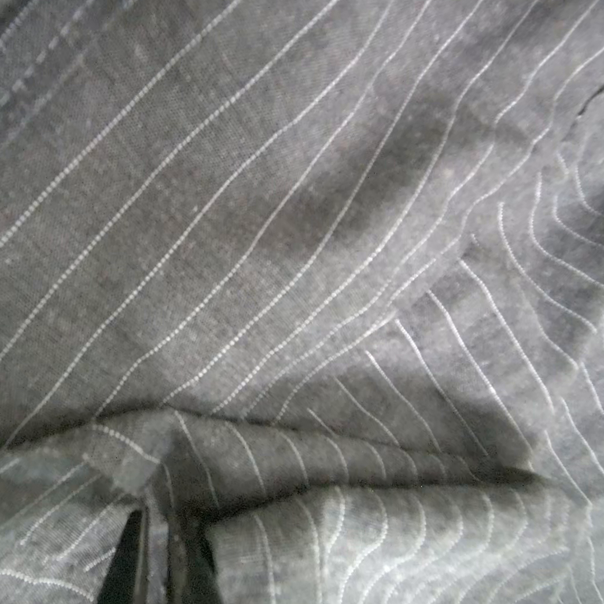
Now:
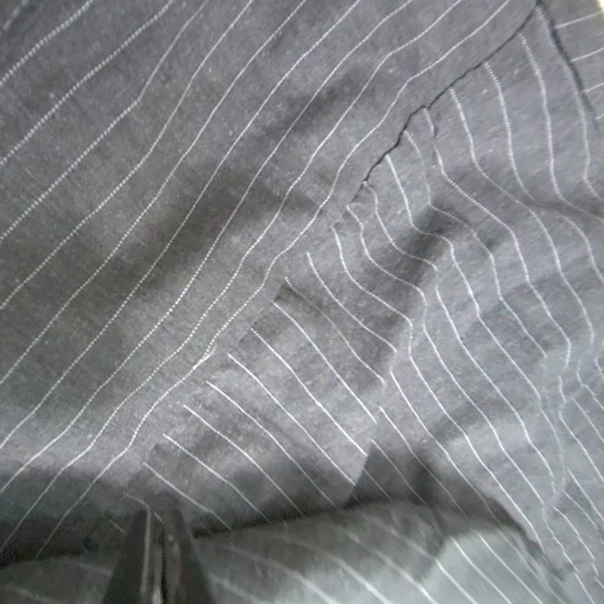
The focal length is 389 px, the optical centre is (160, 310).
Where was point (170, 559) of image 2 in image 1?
on the gripper
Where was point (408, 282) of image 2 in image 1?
out of view
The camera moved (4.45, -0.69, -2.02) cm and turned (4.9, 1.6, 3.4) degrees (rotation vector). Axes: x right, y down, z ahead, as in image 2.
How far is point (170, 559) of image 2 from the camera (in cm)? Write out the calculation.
In image 1: it moves with the camera, so can't triangulate
Estimated depth: about 7.8 cm
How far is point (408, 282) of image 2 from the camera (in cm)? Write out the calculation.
In image 1: out of view, so can't triangulate
Estimated depth: about 15.7 cm
